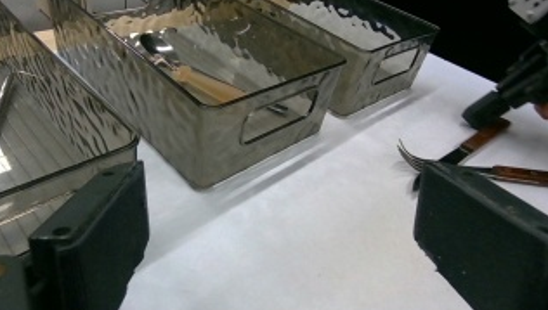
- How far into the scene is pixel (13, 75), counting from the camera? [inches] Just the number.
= 13.0
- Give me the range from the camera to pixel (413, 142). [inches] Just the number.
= 15.3
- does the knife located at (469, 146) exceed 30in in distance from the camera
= Nope
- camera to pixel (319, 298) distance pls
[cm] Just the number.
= 23.2
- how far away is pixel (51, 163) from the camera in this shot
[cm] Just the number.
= 26.7
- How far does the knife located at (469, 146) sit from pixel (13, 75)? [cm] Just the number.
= 44.2
